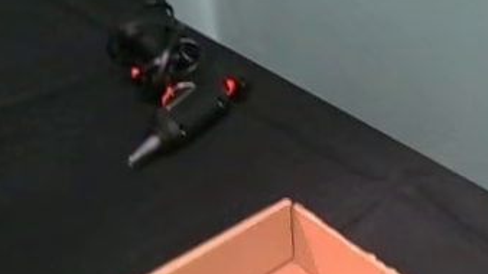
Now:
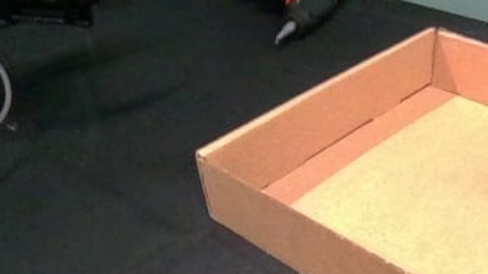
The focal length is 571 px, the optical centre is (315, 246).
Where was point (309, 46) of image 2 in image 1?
[175, 167]
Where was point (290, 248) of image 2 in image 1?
out of view
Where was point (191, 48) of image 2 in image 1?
[32, 158]
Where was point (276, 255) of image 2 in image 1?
out of view
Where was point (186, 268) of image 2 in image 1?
out of view
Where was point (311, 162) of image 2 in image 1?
out of view
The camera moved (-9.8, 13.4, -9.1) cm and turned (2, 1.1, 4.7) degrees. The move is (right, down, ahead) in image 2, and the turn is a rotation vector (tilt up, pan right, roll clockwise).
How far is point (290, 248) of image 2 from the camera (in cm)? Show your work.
In image 1: out of view, so can't triangulate
Depth ~ 26.1 cm
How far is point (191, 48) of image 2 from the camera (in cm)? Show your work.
In image 1: (32, 158)
Lens distortion: small
With the camera's turn undone = (32, 158) rotated by (-2, -1.1, -4.7) degrees = (14, 202)
Shift in x = 14 - 191 = -177 px
Pixels from centre = 14 - 315 = -301 px
Depth = (focal length * move right - pixels from centre * move ahead) / shift = (571 * (-9.8) - (-301) * (-9.1)) / (-177) = (-5595.8 - 2739.1) / (-177) = -8334.9 / (-177) = 47.1 cm
